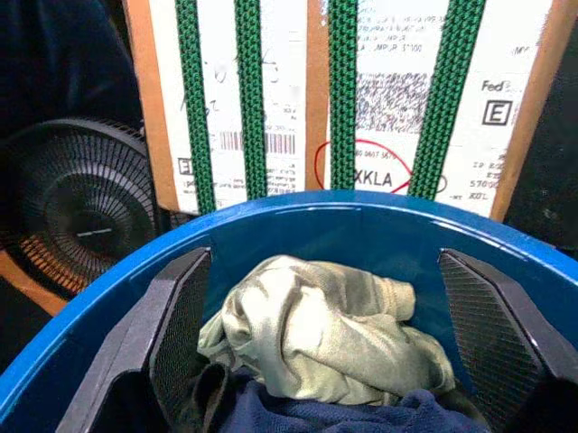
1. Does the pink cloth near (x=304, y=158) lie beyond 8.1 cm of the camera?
I'd need a view that shows the pink cloth, and this one doesn't.
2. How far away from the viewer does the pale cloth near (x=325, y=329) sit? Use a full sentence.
The pale cloth near (x=325, y=329) is at a depth of 18.3 cm.
